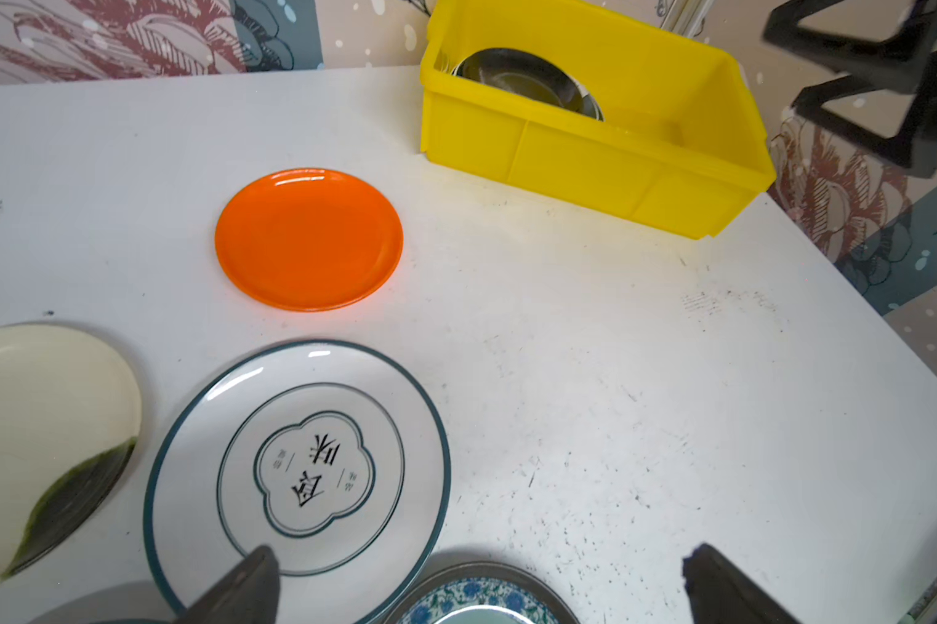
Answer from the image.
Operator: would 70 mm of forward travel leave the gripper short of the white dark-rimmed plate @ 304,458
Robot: yep
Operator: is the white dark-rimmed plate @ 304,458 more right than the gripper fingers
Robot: nope
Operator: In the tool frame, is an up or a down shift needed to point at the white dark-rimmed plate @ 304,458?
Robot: down
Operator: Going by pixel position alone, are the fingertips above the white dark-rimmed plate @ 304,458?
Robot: nope
